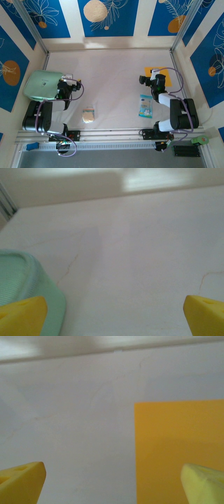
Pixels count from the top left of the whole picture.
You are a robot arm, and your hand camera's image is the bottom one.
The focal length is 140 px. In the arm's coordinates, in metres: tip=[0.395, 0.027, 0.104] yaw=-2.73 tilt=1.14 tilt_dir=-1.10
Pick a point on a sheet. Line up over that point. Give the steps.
Sheet: at (178, 447)
Going straight down, the gripper lands at: (123, 494)
Error right in the image ≈ 0.079 m
Error up in the image ≈ 0.056 m
Image right, in the arm's axes = (cos(yaw), sin(yaw)) = (cos(-2.73), sin(-2.73)) = (-0.916, -0.400)
Image up, in the arm's axes = (-sin(yaw), cos(yaw)) = (0.400, -0.916)
Move = error right · image right + error up · image up = 0.079 · (-0.916, -0.400) + 0.056 · (0.400, -0.916) = (-0.050, -0.083) m
Goal = tip + move = (0.395, 0.027) + (-0.050, -0.083) = (0.345, -0.056) m
Distance to move = √((-0.050)² + (-0.083)²) = 0.097 m
Lined up before moving (within 0.02 m)? 0.097 ≥ 0.02, so no
